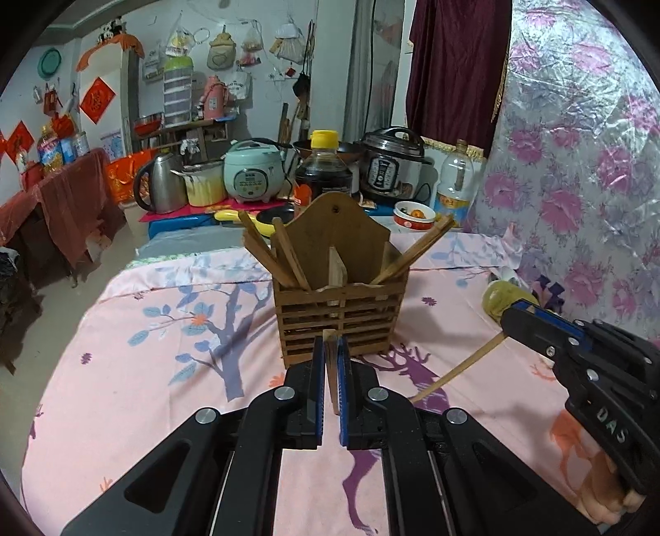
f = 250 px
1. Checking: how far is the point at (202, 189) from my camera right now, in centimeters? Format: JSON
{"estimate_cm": 77.3}
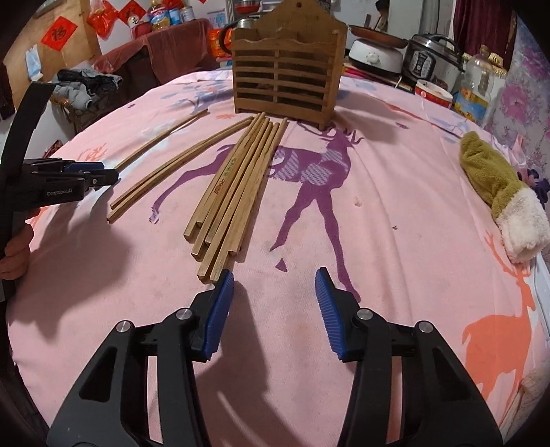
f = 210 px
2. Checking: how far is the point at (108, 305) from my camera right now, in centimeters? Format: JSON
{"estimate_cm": 10.5}
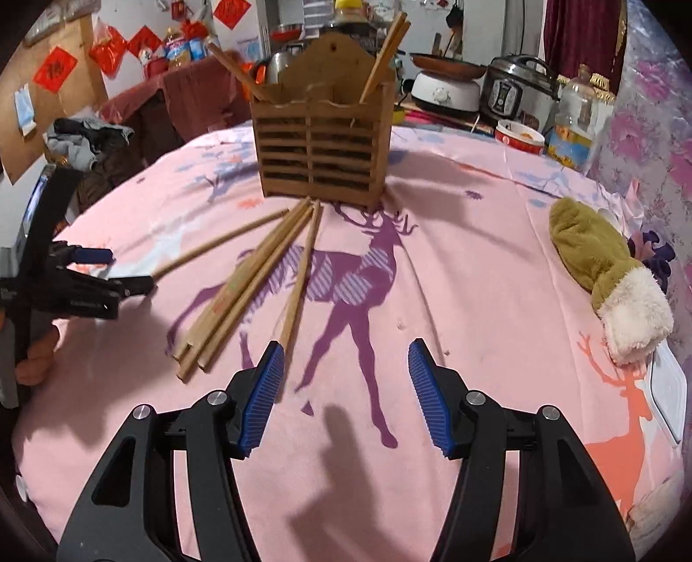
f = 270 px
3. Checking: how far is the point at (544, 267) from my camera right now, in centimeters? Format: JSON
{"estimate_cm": 21.8}
